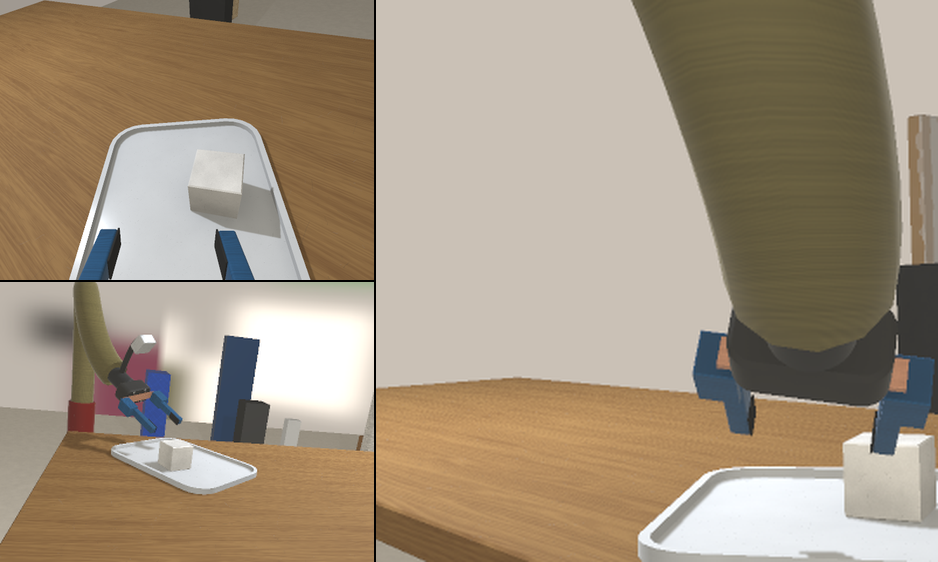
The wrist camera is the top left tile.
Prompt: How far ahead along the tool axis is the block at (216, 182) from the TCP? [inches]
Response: about 2.1 inches

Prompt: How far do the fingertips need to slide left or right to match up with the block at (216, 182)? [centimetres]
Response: right 4.5 centimetres

